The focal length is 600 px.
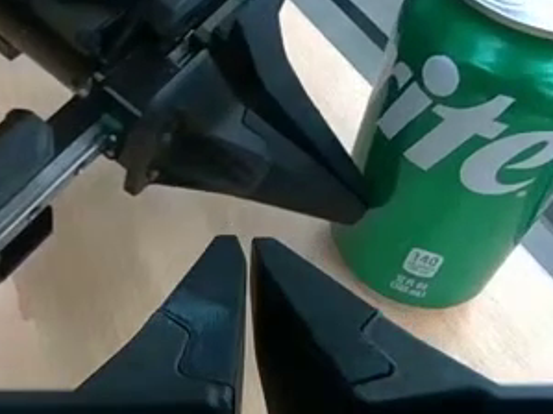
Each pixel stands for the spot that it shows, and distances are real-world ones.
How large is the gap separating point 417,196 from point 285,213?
7.9 centimetres

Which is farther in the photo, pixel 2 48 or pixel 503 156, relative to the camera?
pixel 2 48

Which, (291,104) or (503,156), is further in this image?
(291,104)

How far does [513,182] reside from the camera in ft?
0.574

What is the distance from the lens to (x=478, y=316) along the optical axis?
0.791ft

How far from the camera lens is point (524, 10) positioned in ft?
0.504

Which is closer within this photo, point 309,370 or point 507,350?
point 309,370

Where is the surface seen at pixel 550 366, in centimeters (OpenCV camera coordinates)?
(9.7, 5.7, 23.3)

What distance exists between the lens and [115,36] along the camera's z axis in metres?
0.177

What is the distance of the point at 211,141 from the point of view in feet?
0.608

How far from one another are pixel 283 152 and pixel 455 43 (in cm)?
6.2

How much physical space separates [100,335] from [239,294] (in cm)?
30.8

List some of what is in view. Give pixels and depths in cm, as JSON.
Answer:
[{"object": "green Sprite can", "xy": [483, 132], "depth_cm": 16.4}, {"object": "light-wood shelf", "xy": [483, 337], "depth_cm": 23.5}]

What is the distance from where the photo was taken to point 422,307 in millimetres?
230

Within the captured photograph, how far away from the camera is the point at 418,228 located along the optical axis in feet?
0.654

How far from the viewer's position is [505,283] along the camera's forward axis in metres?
0.254

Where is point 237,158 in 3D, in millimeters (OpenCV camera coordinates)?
(-13, -16, 191)

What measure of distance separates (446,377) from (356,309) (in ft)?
0.055
